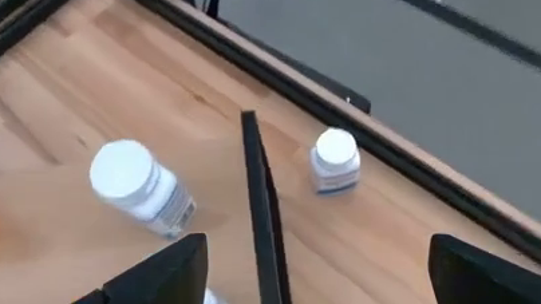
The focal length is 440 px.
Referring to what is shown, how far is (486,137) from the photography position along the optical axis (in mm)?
1399

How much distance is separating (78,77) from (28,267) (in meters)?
0.339

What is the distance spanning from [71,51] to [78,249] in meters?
0.386

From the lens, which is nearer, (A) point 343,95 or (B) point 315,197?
(B) point 315,197

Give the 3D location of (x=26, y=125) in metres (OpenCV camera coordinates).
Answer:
(-0.319, -0.034, 0.575)

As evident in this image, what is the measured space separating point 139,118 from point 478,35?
4.705 feet

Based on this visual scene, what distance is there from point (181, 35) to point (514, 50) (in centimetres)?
137.7

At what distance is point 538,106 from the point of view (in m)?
1.431

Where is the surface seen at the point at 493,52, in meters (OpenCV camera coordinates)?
(0.800, -0.355, 1.546)

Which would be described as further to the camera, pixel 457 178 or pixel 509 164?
pixel 509 164

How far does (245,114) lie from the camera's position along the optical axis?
0.334m

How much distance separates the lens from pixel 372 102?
1502 millimetres

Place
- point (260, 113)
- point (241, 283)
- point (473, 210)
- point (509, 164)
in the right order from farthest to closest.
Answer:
1. point (509, 164)
2. point (260, 113)
3. point (473, 210)
4. point (241, 283)

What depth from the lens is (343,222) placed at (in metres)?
0.472

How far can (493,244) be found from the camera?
0.444m

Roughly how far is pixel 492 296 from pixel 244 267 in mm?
250

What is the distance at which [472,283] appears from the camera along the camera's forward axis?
84 millimetres

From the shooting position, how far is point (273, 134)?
1.742 feet

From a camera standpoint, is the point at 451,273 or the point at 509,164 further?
the point at 509,164

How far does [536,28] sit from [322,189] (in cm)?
151.5

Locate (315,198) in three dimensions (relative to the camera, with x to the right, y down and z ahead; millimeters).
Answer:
(51, 53, 489)

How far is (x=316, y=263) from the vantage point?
456 millimetres

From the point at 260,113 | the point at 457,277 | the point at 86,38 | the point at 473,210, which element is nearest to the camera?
the point at 457,277
